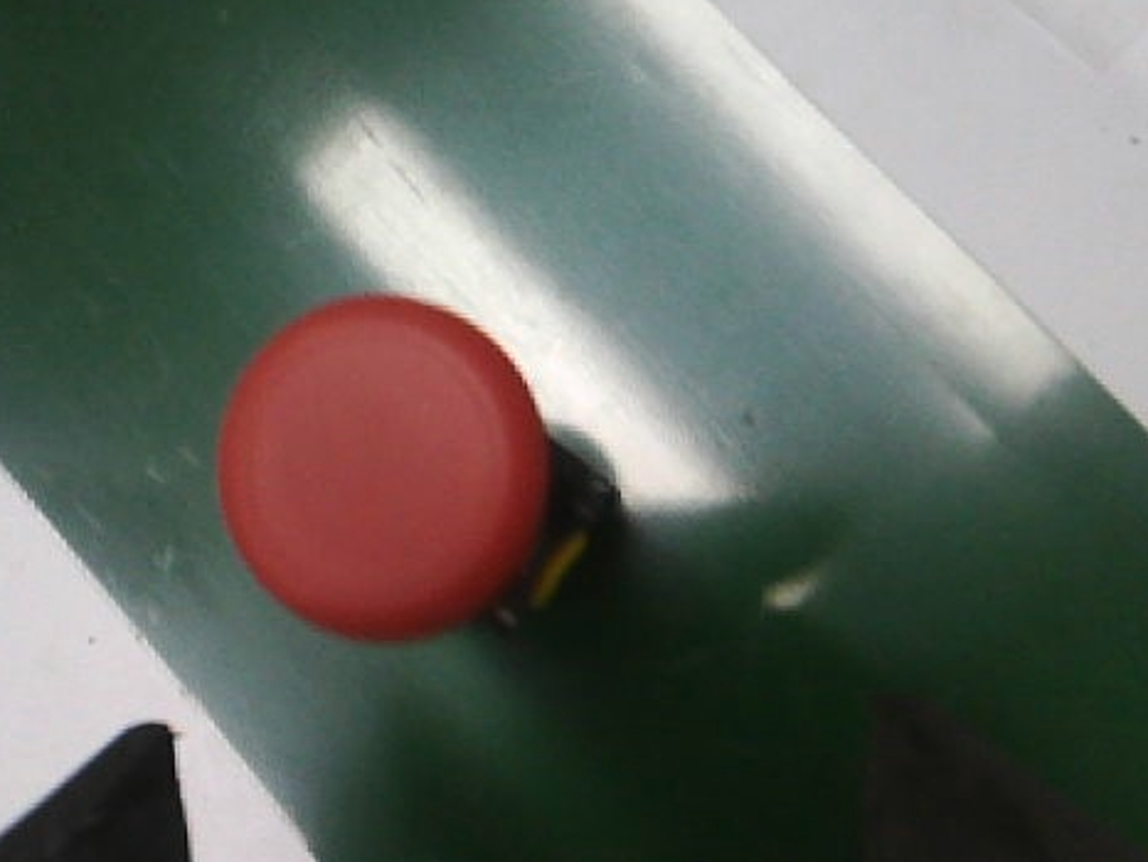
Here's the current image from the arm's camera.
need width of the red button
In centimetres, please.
3.0 cm

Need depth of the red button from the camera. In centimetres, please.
10.9 cm

